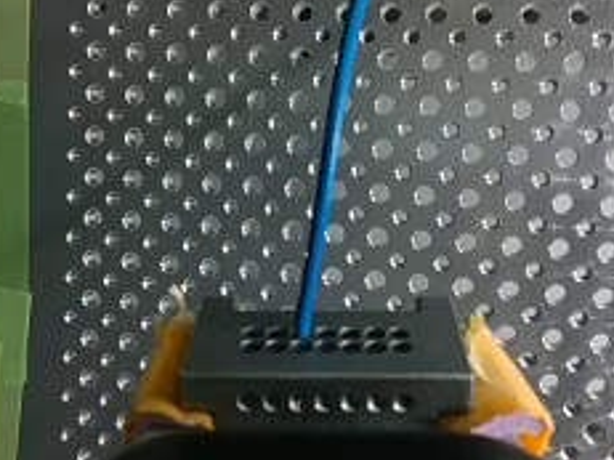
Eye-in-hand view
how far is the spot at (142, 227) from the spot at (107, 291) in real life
Approx. 1.4 in

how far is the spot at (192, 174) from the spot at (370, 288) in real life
Approx. 3.9 in

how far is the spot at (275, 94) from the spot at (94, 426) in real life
Approx. 7.4 in

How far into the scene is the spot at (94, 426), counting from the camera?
Approx. 15.8 in

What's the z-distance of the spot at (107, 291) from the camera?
Approx. 15.5 in

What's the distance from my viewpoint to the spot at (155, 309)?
Approx. 15.4 in

